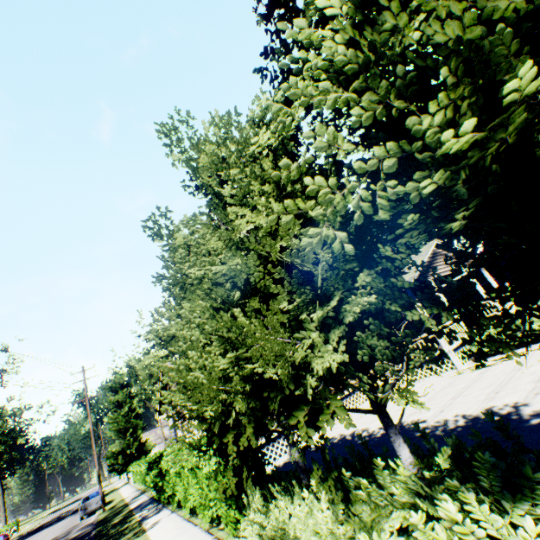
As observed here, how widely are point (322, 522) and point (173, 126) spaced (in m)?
6.51

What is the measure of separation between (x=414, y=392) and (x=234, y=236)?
8.84 feet

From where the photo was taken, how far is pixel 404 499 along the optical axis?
300 centimetres

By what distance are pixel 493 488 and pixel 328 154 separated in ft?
10.5

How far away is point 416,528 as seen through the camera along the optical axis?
2733 mm

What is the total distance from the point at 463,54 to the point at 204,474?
989 cm

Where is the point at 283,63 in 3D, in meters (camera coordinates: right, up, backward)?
(0.10, 1.45, -1.95)

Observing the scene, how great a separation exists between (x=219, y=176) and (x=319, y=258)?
294cm

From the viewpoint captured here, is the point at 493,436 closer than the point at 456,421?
Yes

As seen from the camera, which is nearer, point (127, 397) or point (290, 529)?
point (290, 529)

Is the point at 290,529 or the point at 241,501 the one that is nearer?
the point at 290,529

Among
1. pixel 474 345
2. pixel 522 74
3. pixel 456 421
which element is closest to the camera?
pixel 522 74

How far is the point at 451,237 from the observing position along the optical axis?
8.13 feet

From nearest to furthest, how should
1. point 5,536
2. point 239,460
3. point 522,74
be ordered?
point 522,74 < point 239,460 < point 5,536

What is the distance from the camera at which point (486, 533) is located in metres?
2.38

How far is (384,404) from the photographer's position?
11.1 feet

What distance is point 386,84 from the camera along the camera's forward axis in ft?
4.69

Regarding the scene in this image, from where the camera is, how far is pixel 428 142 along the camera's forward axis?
1394mm

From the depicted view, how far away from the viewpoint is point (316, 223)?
375 centimetres

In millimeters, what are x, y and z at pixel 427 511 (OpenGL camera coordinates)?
(1747, -2680, -3093)

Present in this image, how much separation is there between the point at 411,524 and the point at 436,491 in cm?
59

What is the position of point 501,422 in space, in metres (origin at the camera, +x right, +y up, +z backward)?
(2.45, -1.61, -2.94)

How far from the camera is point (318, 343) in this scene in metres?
3.14
